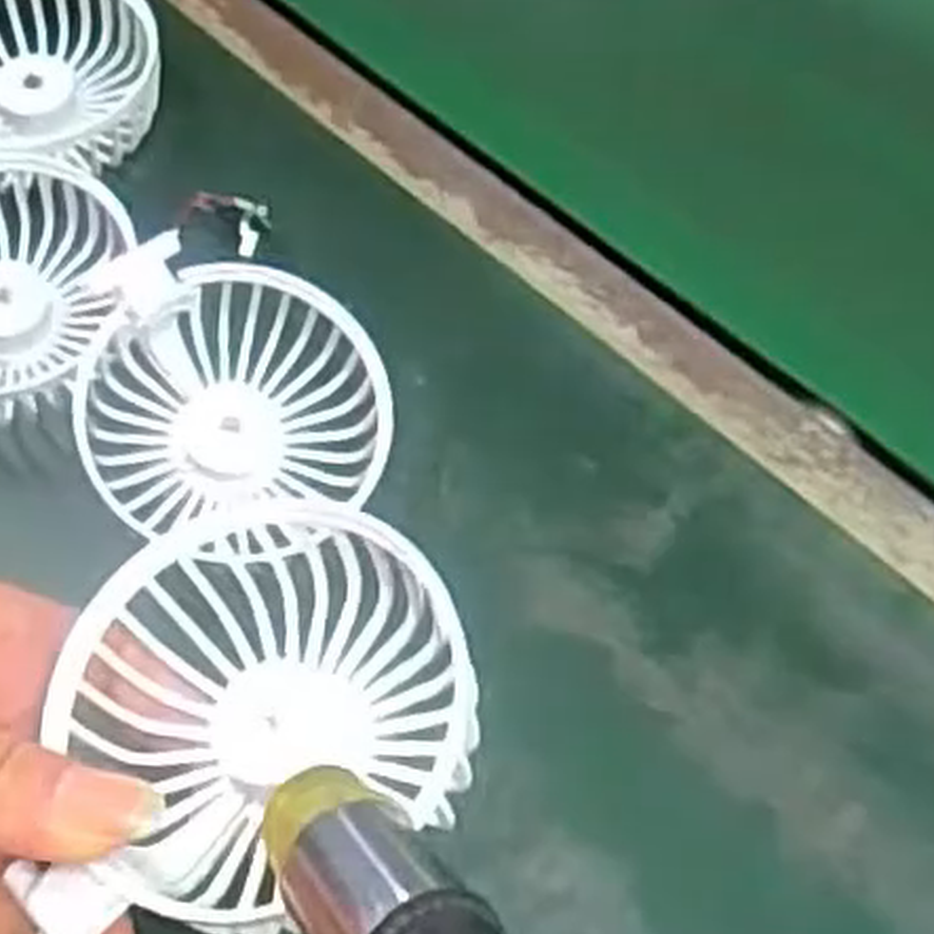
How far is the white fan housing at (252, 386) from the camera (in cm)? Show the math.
Endpoints: (71, 388), (392, 388)
True size: about 9.5 cm
Apparent size = 392 - 71 = 321 px
Focal length: about 1380 px
Depth = focal length * true size / apparent size = 1380 * 9.5 / 321 = 40.8 cm
